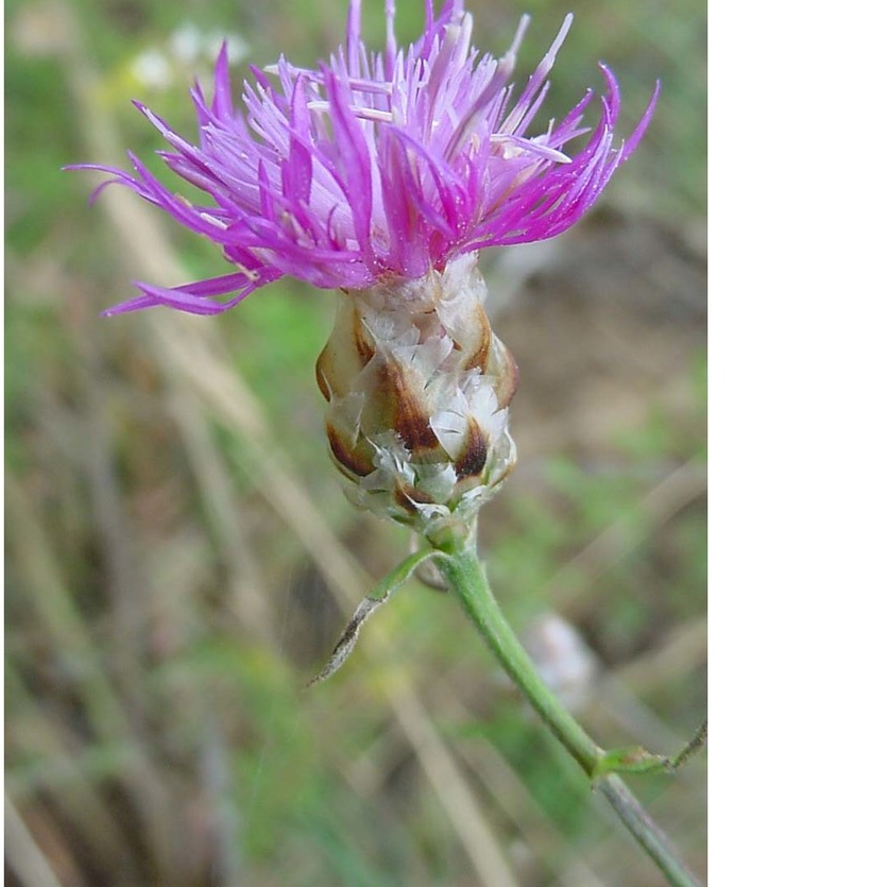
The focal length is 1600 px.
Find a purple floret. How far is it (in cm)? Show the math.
Position in the image: (374, 159)
Opposite edges: (98, 189), (654, 100)
Size in the image = √((654 - 98)² + (189 - 100)²) = 563 px
Real size ≈ 3.5 cm
Depth = focal length · real size / size in the image = 1600 · 3.5 / 563 = 9.9 cm
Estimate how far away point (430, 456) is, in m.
0.101
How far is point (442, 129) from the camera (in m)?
0.100
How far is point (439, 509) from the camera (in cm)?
10.2
